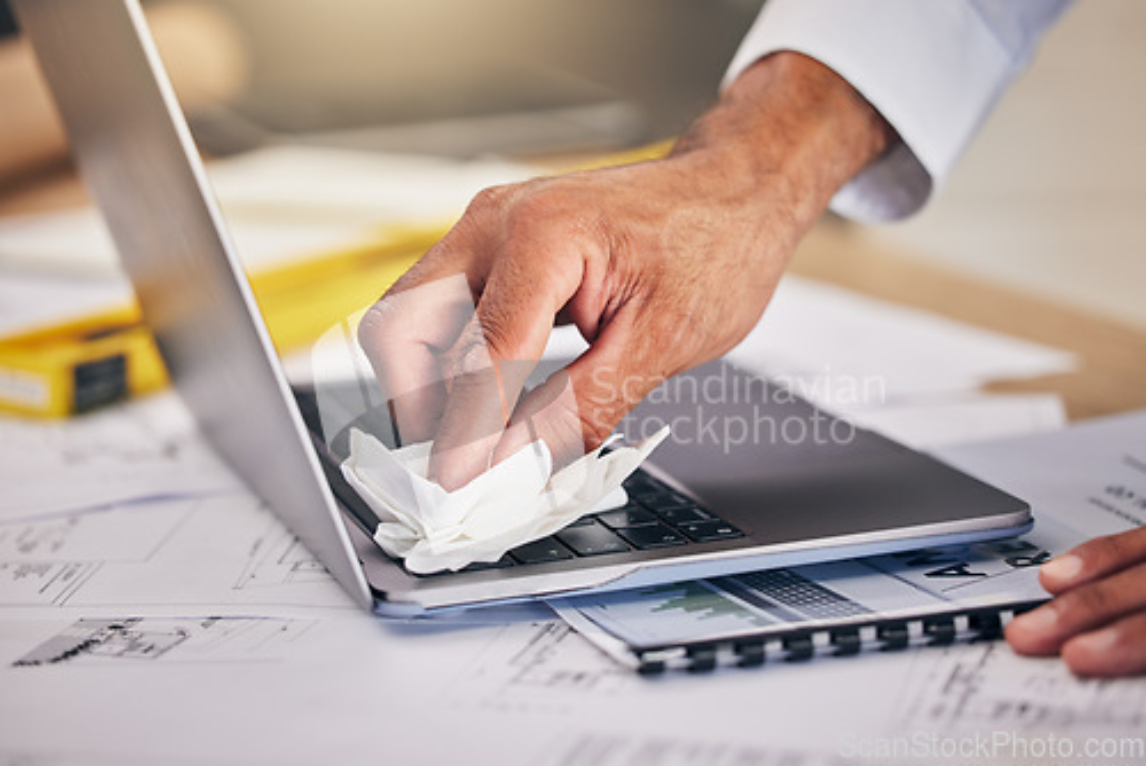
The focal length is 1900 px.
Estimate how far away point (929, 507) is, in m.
0.621
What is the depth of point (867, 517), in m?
0.615
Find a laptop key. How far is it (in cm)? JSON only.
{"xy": [592, 540], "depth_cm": 60.3}
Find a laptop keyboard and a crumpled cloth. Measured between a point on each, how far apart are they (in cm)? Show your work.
Laptop keyboard: at (626, 528), depth ≈ 61.0 cm
Crumpled cloth: at (480, 501), depth ≈ 58.3 cm
Difference in the image plane ≈ 4.7 cm
Depth difference = 61.0 - 58.3 = 2.7 cm
Total distance = sqrt(difference in the image plane^2 + depth difference^2) = sqrt(4.7^2 + 2.7^2) = 5.4 cm
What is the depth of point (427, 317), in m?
0.610
